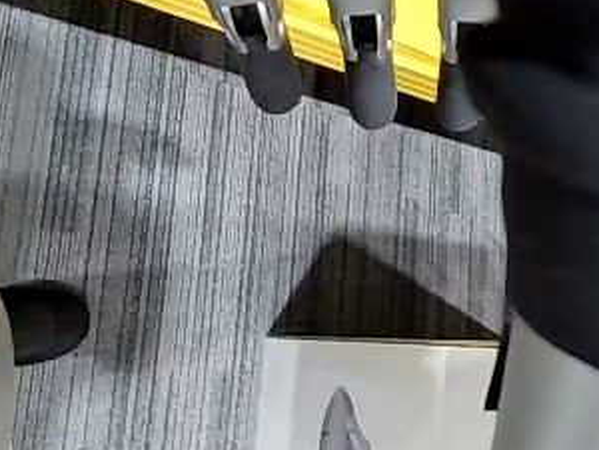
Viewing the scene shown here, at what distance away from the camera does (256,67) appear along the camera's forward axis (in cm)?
17.2

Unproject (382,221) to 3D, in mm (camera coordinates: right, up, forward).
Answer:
(98, 5, 714)

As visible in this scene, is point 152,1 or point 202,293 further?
point 202,293

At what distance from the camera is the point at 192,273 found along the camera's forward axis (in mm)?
641

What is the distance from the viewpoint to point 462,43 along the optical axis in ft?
0.209

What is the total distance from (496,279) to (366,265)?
18.7 centimetres

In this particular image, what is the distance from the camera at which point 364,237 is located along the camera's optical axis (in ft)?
2.306

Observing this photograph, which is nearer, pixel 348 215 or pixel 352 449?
pixel 352 449

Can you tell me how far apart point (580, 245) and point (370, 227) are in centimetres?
65.3

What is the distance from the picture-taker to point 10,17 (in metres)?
0.625

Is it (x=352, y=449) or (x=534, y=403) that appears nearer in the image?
(x=534, y=403)

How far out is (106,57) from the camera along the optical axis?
2.121 ft

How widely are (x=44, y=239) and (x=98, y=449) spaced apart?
0.625 feet

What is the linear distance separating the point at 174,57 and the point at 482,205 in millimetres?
394

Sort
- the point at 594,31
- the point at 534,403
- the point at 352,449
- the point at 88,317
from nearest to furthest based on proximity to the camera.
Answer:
the point at 594,31, the point at 534,403, the point at 352,449, the point at 88,317

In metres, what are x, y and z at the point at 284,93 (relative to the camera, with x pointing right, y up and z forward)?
(-0.003, 0.037, 0.182)

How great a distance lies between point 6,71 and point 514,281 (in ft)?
2.061

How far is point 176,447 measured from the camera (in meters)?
0.581

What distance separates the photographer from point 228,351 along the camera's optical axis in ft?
2.094

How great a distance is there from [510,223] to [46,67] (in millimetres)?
627

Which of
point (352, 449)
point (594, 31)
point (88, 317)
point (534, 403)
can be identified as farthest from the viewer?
point (88, 317)

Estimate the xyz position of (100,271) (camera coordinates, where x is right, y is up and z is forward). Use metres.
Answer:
(-0.176, -0.044, 0.618)

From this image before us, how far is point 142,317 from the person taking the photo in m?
0.620
